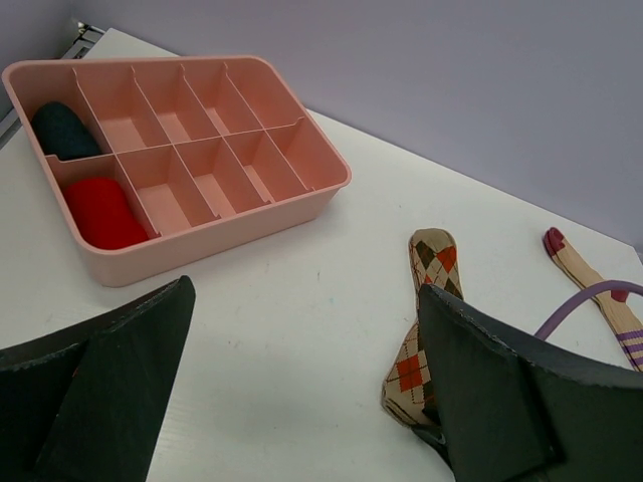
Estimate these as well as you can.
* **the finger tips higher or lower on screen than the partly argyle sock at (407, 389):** higher
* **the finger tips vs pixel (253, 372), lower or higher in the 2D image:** higher
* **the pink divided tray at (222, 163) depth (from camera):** 467 millimetres
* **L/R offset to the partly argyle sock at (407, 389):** right by 101 millimetres
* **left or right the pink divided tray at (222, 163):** left
